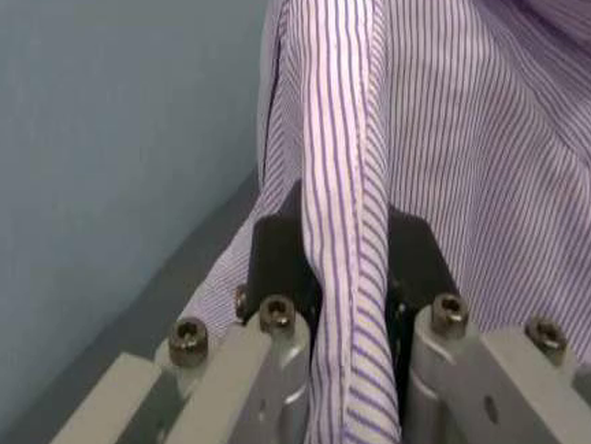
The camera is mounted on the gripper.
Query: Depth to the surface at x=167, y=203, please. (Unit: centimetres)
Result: 68.9 centimetres
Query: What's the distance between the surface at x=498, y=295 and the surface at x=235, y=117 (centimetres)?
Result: 64.3 centimetres
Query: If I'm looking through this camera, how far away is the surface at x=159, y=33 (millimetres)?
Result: 586 millimetres
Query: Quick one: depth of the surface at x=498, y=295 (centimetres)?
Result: 19.1 centimetres
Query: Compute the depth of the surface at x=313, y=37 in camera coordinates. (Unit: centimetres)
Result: 13.2 centimetres
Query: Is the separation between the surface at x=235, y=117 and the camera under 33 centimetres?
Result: no
